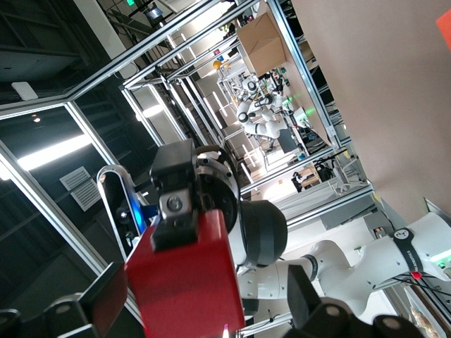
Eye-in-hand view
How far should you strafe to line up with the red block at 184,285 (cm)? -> left 1.1
